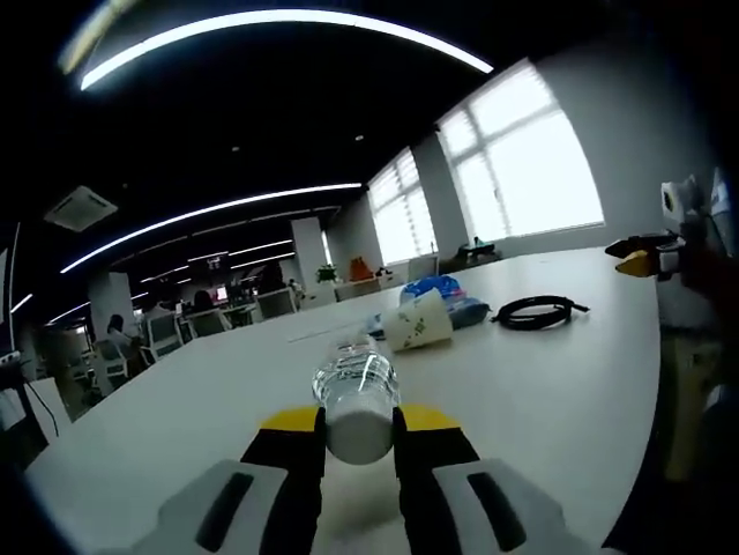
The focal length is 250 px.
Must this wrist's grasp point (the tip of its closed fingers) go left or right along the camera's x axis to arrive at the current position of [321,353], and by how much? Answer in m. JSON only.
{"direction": "left", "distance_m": 0.080}

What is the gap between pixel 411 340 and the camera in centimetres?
32.5

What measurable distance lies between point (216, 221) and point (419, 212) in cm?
394.9

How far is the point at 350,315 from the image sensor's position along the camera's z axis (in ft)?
2.362

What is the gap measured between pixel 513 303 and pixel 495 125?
2.770 m

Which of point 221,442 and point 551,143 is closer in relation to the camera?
point 221,442

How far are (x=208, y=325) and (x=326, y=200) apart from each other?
12.036ft

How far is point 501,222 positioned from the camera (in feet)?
8.064

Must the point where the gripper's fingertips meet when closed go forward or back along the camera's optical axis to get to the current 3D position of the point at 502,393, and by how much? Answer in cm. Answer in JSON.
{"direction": "forward", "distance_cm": 5.2}

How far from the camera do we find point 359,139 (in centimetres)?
320.8

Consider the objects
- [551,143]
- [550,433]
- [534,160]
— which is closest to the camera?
[550,433]

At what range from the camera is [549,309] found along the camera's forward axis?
33.4 centimetres

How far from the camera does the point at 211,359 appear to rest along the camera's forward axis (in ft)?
1.594

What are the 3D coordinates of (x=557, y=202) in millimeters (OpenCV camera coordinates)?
(1839, -854, 1738)

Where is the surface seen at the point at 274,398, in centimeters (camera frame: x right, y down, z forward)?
(-11.4, 13.0, 25.9)

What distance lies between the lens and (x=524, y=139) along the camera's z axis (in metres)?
1.787

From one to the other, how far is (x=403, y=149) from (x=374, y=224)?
69.30 inches

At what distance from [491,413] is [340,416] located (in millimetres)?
130

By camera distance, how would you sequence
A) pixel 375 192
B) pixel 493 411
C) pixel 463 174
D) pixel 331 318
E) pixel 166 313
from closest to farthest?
pixel 493 411 → pixel 331 318 → pixel 166 313 → pixel 463 174 → pixel 375 192

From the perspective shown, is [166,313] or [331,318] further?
[166,313]

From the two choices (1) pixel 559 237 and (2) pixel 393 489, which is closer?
(2) pixel 393 489

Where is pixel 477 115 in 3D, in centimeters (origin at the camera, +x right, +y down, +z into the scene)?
(131.6, -211.9, 216.7)

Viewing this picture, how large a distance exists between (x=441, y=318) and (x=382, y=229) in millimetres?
4833

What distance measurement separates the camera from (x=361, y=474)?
0.415 feet

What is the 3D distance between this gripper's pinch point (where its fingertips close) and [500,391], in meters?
0.138

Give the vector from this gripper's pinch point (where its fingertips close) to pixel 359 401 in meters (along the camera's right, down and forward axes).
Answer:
(-0.002, 0.001, -0.019)

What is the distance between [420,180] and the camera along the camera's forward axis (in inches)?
135.51
